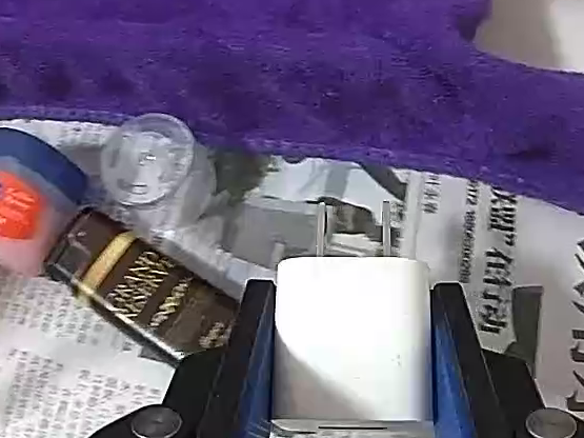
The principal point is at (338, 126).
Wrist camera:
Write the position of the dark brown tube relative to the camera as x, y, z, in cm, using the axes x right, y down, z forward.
-4.9, 3.9, 14.8
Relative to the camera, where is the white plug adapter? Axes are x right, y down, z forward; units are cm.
-0.1, 3.2, 10.0
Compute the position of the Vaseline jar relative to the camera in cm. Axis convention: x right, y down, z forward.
-9.0, 1.6, 15.4
